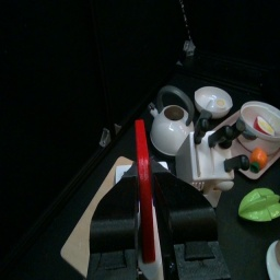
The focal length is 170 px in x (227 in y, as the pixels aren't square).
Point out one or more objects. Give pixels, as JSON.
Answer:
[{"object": "white kettle", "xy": [172, 124]}, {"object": "white bowl", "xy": [259, 118]}, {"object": "white knife block", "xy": [204, 159]}]

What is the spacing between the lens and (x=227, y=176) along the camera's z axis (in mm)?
262
